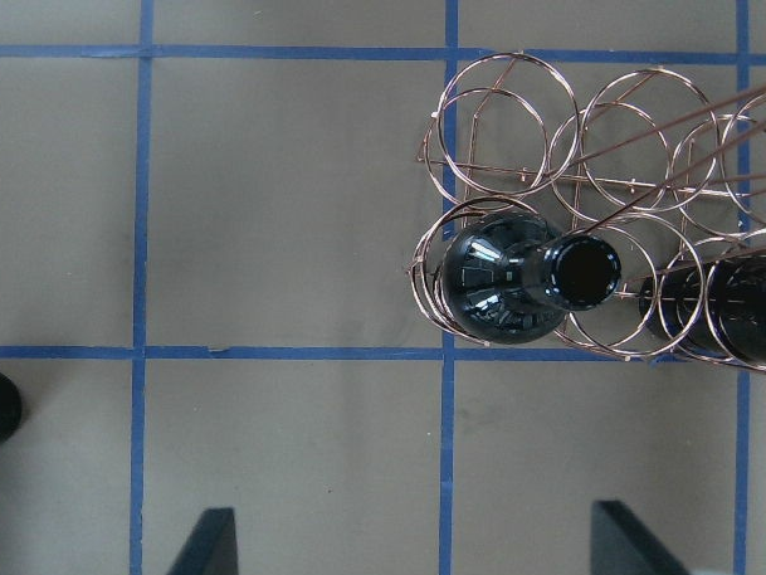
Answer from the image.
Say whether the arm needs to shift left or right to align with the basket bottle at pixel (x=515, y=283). right
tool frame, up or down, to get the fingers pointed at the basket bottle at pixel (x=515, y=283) up
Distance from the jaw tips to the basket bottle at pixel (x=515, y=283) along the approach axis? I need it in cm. 10.9 cm
